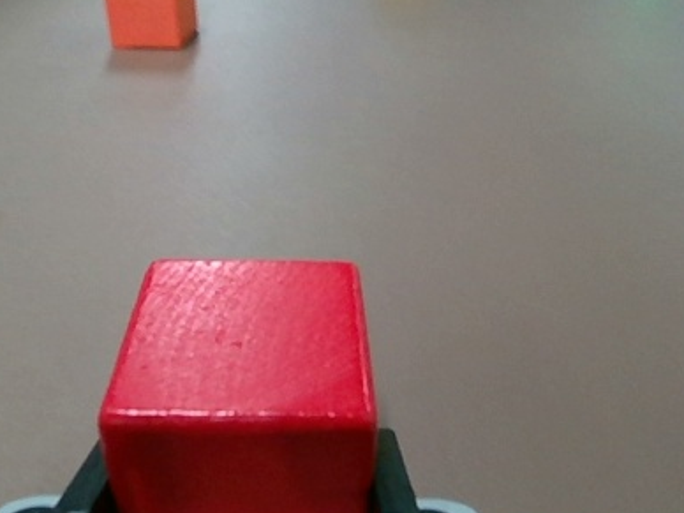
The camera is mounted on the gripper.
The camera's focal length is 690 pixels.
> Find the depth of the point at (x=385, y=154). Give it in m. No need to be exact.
~0.32 metres
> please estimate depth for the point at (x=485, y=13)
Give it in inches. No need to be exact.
~21 inches
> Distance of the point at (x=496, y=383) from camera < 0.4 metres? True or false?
true
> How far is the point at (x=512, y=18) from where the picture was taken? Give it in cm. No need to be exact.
~52 centimetres
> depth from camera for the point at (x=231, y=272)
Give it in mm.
~155 millimetres
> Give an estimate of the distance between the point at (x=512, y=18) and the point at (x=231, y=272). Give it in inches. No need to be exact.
~17 inches
